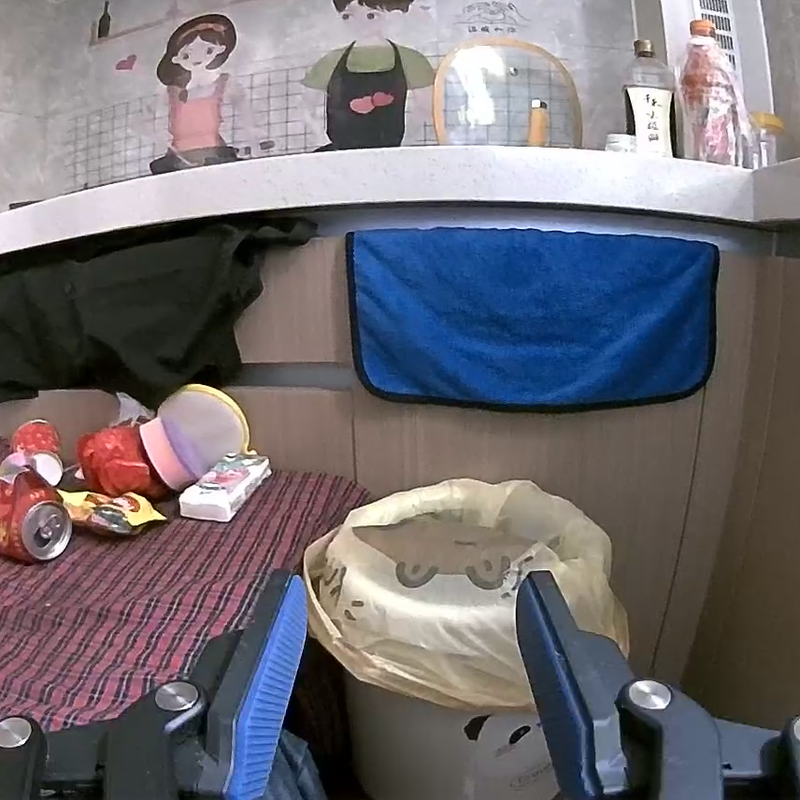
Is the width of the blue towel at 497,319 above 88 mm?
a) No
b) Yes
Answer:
b
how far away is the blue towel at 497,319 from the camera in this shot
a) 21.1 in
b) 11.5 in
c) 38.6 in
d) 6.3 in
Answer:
a
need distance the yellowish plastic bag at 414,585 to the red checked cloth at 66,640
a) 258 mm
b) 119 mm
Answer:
a
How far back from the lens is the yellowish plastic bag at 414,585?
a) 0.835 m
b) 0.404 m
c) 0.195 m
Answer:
b
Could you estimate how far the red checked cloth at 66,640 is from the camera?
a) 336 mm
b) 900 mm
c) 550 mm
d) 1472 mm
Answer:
a
